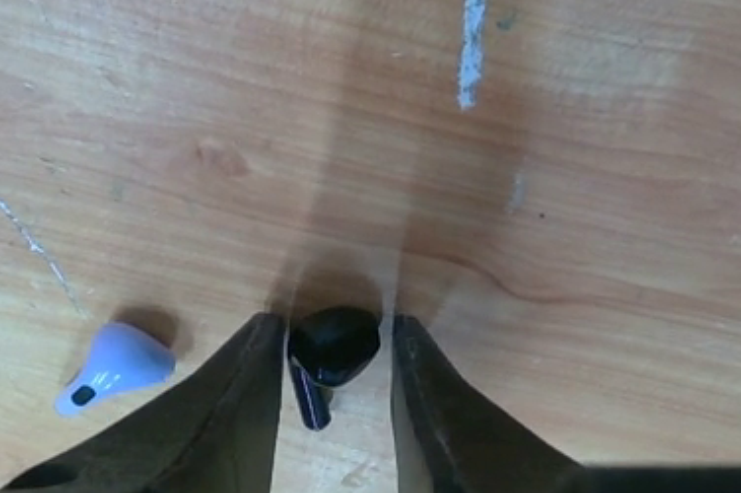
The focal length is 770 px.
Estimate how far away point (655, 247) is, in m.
0.136
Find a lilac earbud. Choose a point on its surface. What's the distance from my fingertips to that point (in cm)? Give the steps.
Where the fingertips would meet: at (335, 337), depth: about 14.9 cm
Lilac earbud: at (127, 359), depth: about 14.4 cm
Ahead = object depth - fingertip depth = 14.4 - 14.9 = -0.5 cm
Right of the fingertips: about -3.9 cm
Down from the fingertips: about 0.4 cm
Distance = sqrt(ahead^2 + right^2 + down^2) = sqrt((-0.5)^2 + (-3.9)^2 + 0.4^2) = 4.0 cm
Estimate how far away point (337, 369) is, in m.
0.146
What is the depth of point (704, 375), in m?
0.152
